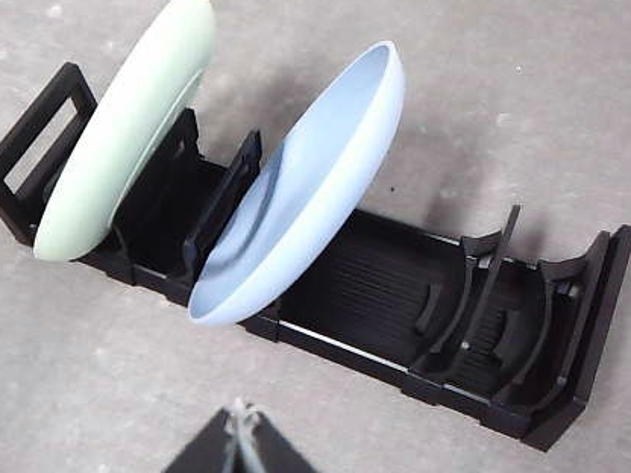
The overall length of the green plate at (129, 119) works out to 17.1 cm.
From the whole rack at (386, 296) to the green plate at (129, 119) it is 21.7 cm.
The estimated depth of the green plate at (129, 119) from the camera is 33.4 cm.
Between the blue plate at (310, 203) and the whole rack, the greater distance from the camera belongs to the whole rack.
